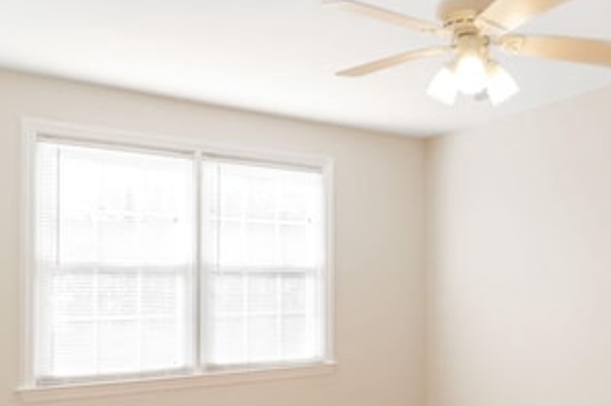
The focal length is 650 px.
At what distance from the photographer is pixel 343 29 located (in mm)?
3134

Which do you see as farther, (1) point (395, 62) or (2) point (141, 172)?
(2) point (141, 172)

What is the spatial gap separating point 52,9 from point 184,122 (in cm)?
141

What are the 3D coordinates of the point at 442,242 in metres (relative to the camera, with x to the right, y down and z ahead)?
(1.10, 0.31, 5.10)

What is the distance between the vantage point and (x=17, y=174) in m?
4.07

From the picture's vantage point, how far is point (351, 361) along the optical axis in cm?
490

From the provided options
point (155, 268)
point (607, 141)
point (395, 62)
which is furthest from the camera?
point (155, 268)

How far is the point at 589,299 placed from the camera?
3.69 meters

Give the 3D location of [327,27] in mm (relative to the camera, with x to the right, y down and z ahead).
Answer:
(121, -793, 3126)

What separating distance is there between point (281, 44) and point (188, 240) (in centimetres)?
161

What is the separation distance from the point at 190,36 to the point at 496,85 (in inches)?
63.9

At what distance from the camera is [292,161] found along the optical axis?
487 centimetres

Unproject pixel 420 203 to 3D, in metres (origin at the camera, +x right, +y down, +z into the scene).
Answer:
(0.95, 0.00, 5.31)

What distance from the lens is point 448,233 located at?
5.04m

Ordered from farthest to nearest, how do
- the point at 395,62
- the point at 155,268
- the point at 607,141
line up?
1. the point at 155,268
2. the point at 607,141
3. the point at 395,62

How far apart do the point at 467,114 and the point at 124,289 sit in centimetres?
250

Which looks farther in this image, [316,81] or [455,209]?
[455,209]

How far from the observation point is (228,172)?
4.65m

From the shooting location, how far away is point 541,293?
13.3 feet

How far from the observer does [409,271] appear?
522 centimetres

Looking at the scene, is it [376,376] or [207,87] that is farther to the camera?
[376,376]

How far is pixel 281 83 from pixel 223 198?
99 cm

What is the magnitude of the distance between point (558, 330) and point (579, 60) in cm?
218
